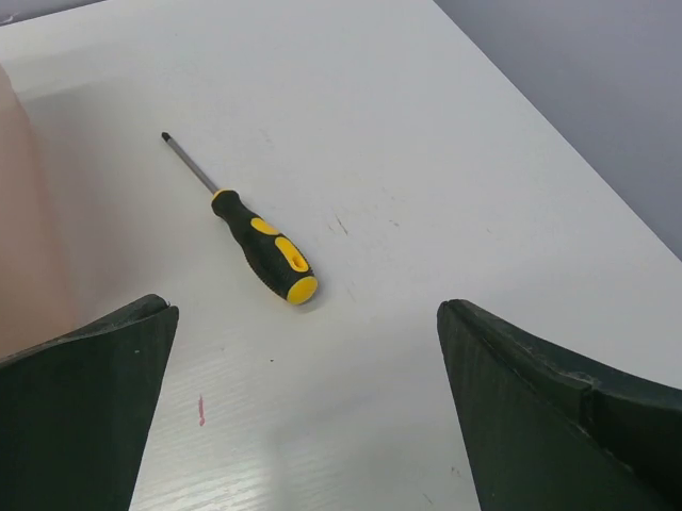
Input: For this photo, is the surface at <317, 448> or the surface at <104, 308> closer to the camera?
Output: the surface at <317, 448>
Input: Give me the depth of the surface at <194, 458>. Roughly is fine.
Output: about 22 centimeters
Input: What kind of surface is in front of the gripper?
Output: It is a flat white surface with a few scuffs and marks.
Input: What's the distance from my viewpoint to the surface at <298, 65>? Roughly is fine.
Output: about 39 centimeters
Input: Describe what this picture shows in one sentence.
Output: A black and yellow screwdriver lies on a white, lightly marked surface, with two dark gripper fingers at the lower edges of the view and a pinkish-tan object at the left.
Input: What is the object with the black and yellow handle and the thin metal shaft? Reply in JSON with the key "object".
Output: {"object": "screwdriver"}
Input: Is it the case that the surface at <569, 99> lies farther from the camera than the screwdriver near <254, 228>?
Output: yes
